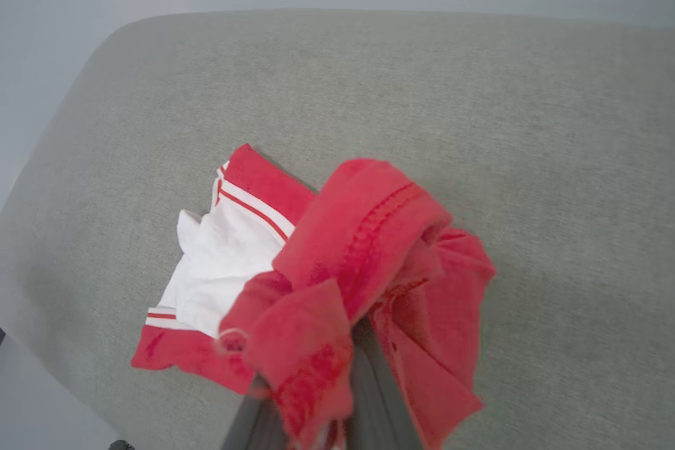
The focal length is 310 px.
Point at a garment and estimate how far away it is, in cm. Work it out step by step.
Pixel: (231, 241)
Edges: (189, 371), (263, 157)
Size in the image = √((263 − 189)² + (371 − 157)²) = 226 px
True size ≈ 18.3 cm
Depth = focal length × true size ÷ size in the image = 310 × 18.3 ÷ 226 = 25.1 cm
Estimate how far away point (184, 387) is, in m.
0.258
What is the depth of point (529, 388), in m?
0.175
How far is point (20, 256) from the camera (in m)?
0.391
